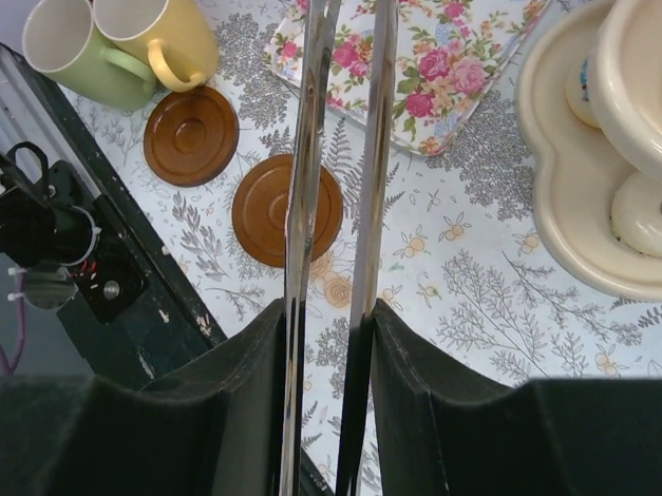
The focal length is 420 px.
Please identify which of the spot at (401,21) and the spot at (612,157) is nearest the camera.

The spot at (612,157)

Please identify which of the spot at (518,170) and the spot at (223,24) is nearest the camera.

The spot at (518,170)

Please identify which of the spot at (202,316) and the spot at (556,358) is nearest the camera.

The spot at (556,358)

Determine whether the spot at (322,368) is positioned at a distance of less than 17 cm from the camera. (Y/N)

N

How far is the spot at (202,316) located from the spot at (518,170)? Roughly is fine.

Roughly 33 cm

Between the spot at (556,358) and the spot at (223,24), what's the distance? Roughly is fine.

Roughly 47 cm

